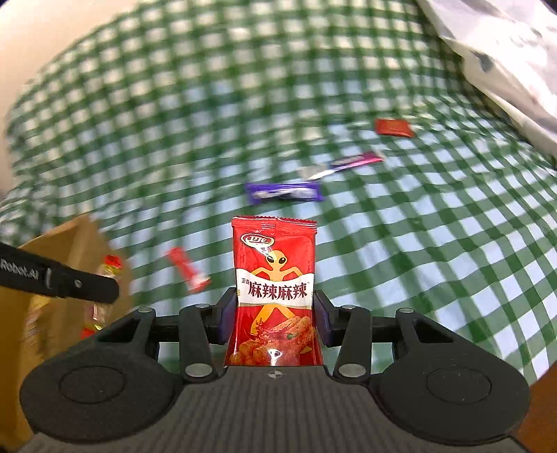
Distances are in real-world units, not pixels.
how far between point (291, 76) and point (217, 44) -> 174 mm
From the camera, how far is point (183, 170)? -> 511 mm
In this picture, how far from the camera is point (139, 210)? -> 481 mm
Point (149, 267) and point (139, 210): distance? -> 166 mm
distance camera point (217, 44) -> 433 mm
